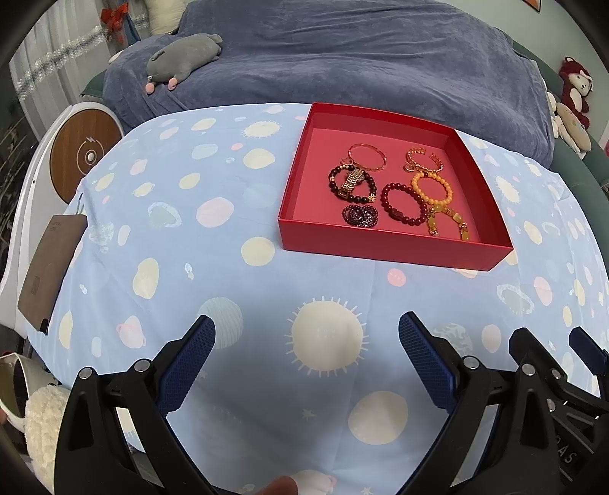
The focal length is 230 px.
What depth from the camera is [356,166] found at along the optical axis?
0.296 m

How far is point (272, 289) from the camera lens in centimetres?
20.7

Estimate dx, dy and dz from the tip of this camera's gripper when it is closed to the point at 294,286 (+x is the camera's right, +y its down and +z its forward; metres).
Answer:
(-0.009, 0.000, 0.078)

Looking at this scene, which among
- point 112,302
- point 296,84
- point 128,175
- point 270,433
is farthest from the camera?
point 296,84

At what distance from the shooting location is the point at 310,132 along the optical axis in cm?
32.3

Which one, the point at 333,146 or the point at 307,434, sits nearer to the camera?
the point at 307,434

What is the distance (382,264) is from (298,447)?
7.13 inches

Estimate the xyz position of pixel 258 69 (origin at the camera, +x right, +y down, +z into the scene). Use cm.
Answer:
(-18.4, -69.9, 71.3)

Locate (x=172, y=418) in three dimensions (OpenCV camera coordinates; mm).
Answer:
(-114, 148, 138)

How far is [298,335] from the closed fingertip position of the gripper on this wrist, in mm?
66

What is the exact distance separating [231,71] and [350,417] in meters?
1.069

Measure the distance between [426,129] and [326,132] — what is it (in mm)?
166

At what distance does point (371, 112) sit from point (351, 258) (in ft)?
0.792

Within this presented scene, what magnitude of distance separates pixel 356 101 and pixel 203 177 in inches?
26.48

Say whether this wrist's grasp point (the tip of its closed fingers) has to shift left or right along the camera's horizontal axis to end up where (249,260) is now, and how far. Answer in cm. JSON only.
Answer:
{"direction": "left", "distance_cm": 5.4}

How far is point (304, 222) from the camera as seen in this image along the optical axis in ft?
0.612

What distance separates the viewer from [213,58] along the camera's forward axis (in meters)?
0.842

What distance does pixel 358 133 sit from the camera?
340mm

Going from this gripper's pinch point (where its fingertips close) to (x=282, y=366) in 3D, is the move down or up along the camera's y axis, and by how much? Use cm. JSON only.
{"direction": "down", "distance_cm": 6.0}

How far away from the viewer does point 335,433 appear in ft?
0.456

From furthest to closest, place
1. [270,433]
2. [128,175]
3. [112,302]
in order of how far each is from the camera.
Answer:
[128,175] → [112,302] → [270,433]

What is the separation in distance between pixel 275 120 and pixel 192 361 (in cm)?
40.3

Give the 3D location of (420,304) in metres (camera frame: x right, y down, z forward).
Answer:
(0.108, 0.053, 0.195)

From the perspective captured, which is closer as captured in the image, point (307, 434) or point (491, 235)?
point (307, 434)

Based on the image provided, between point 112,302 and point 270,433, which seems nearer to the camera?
point 270,433

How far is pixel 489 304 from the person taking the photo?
189 mm

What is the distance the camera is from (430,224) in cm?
23.9
